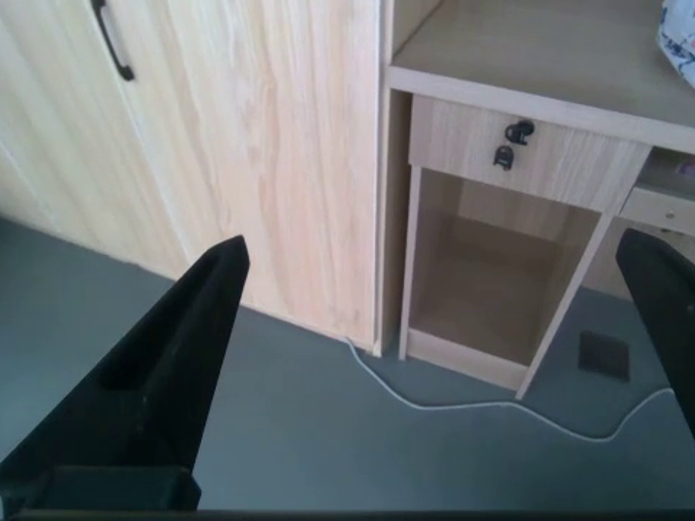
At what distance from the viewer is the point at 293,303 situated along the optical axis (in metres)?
1.016

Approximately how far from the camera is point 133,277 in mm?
1236

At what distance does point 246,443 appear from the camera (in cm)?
96.9

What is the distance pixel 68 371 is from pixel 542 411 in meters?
1.011

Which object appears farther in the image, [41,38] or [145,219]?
[145,219]

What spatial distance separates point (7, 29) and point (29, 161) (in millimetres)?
319

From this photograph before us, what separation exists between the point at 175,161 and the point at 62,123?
9.37 inches

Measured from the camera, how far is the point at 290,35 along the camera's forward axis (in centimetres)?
60.2

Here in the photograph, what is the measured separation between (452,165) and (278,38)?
0.894 ft

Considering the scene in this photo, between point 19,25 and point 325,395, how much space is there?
0.826 metres

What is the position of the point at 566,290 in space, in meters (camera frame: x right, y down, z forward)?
(0.350, 0.048, 0.742)

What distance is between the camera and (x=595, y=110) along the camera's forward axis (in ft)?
1.684

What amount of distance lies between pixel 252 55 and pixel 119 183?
472mm

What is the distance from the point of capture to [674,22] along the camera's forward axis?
1.751ft

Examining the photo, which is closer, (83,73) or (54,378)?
(83,73)

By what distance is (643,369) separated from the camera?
3.359 feet

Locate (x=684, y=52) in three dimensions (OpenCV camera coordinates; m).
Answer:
(0.382, -0.236, 0.522)

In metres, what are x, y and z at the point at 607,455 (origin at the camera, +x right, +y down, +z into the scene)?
(0.518, 0.389, 0.916)

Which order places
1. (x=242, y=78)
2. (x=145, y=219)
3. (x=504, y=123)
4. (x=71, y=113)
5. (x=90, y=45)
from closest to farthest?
(x=504, y=123) < (x=242, y=78) < (x=90, y=45) < (x=71, y=113) < (x=145, y=219)

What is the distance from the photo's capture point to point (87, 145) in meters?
0.930

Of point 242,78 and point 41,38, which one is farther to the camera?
point 41,38

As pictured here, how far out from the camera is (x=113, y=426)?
0.078 meters

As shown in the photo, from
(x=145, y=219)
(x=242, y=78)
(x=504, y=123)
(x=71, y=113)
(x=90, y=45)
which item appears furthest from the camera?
(x=145, y=219)
